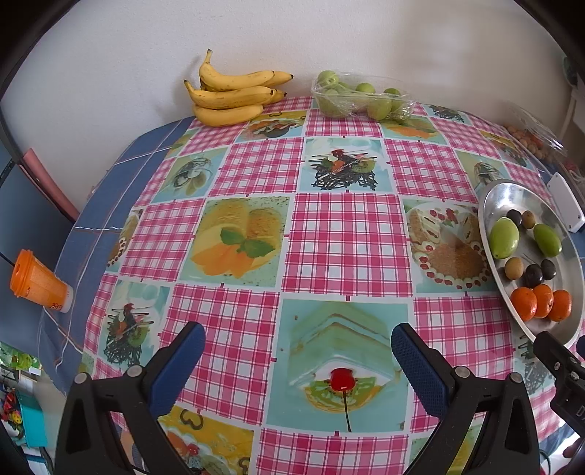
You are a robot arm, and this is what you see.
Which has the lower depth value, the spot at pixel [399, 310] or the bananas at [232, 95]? spot at pixel [399, 310]
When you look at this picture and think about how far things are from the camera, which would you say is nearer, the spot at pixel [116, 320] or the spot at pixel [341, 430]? spot at pixel [341, 430]
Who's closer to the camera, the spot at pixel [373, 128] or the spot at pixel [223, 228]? spot at pixel [223, 228]
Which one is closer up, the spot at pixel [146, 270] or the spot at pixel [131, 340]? spot at pixel [131, 340]
